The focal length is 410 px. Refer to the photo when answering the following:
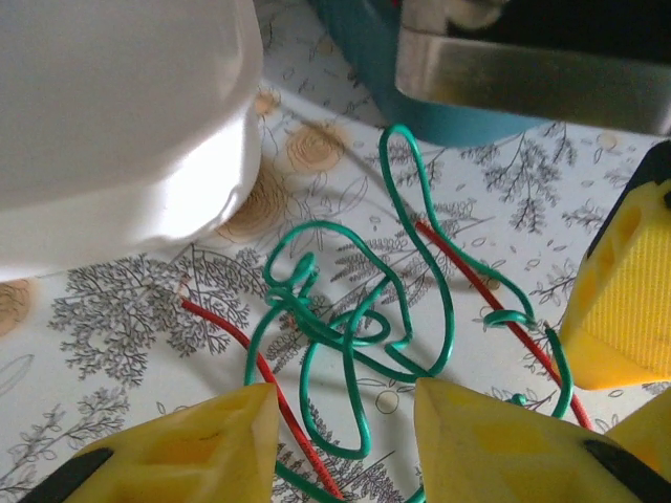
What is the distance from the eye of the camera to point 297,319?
0.157 metres

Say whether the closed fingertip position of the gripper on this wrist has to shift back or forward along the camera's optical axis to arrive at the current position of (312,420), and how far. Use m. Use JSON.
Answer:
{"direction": "forward", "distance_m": 0.050}

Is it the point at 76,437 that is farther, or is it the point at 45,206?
the point at 76,437

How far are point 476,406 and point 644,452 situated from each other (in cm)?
2.8

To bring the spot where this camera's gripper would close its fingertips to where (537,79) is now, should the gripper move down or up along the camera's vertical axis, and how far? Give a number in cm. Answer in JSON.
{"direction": "up", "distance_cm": 5.4}

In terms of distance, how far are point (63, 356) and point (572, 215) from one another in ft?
0.705

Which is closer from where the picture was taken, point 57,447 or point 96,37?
point 57,447

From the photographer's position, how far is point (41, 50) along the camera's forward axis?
0.211 meters

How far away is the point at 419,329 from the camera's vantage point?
6.18 inches

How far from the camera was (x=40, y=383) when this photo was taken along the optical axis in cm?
14.9

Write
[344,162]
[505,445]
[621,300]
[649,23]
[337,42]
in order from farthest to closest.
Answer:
1. [337,42]
2. [344,162]
3. [621,300]
4. [505,445]
5. [649,23]

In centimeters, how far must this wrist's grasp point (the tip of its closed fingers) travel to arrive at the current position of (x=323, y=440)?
5.7

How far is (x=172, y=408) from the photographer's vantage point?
145 millimetres

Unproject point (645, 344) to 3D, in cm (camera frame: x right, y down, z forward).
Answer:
(8.1, 2.4, 10.6)

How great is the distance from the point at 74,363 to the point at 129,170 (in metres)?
0.088

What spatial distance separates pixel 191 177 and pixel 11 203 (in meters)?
0.045

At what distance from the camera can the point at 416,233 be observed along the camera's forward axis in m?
0.173

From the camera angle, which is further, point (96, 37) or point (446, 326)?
point (96, 37)

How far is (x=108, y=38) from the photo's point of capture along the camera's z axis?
215mm

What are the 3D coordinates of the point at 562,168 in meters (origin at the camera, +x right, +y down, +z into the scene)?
(0.103, -0.039, 0.187)

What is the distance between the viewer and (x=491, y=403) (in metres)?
0.076

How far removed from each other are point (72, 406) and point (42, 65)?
0.173 metres

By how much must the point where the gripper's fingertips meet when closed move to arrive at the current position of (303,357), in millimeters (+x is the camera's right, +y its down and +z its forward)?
(-15, 5, 59)

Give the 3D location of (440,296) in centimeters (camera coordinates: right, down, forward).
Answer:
(4.0, 1.7, 16.2)

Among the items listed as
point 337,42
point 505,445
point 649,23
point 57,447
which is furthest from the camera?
point 337,42

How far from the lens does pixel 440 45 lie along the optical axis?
0.153 feet

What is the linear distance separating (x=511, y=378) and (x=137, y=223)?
0.143m
